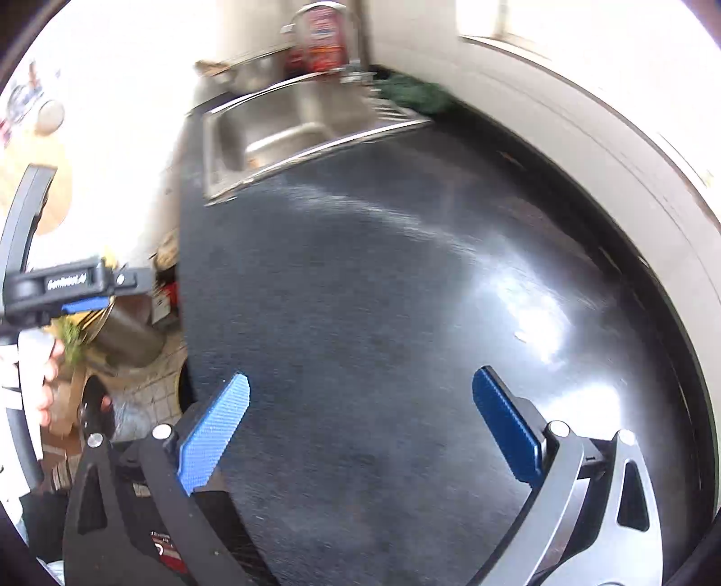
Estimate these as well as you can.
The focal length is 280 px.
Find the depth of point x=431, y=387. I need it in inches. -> 8.3 in
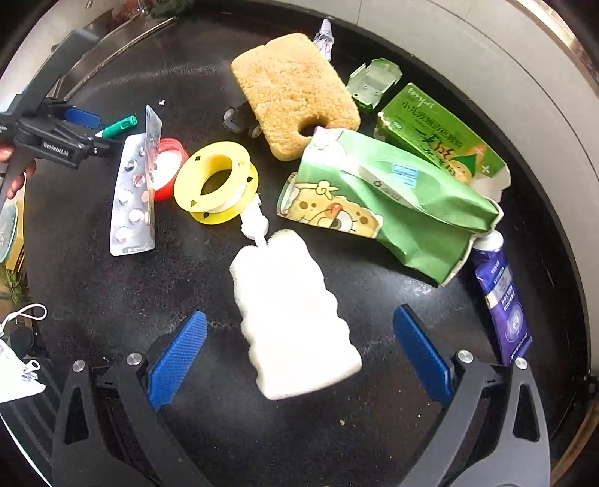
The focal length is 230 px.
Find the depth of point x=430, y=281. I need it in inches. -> 5.7 in
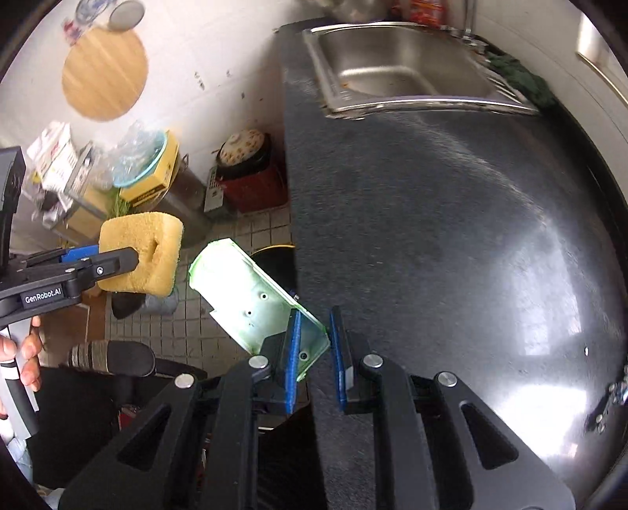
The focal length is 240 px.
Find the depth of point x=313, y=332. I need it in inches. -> 4.7 in
